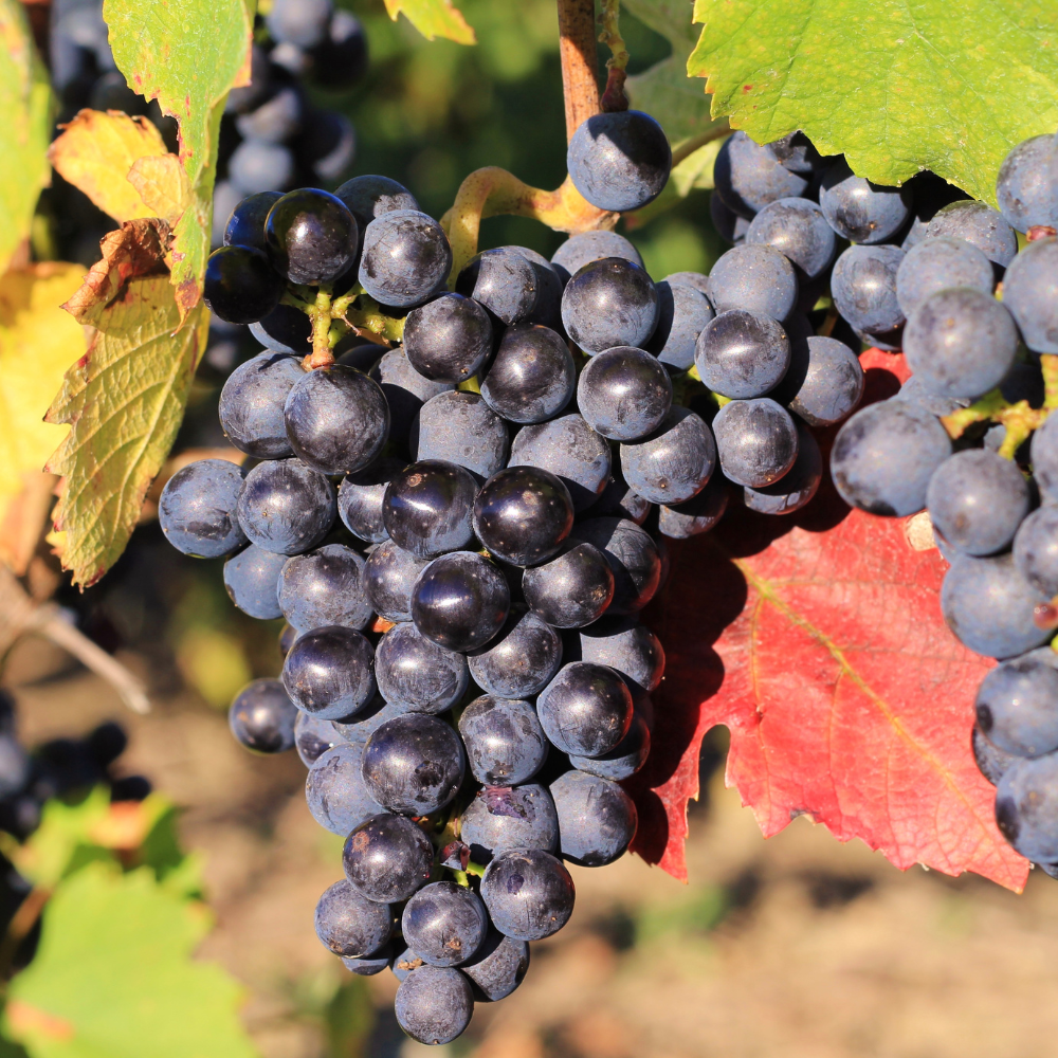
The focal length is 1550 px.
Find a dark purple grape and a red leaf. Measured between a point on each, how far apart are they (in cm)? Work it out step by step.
Dark purple grape: pixel (336, 419), depth ≈ 20.0 cm
Red leaf: pixel (820, 689), depth ≈ 23.3 cm
Difference in the image plane ≈ 7.9 cm
Depth difference = 23.3 - 20.0 = 3.3 cm
Distance = √(difference in the image plane² + depth difference²) = √(7.9² + 3.3²) = 8.6 cm
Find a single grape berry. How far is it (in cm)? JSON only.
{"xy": [888, 457], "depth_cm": 18.9}
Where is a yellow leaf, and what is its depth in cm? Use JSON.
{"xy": [111, 161], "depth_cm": 26.4}
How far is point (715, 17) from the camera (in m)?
0.204
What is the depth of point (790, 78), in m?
0.208
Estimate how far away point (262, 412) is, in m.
0.213
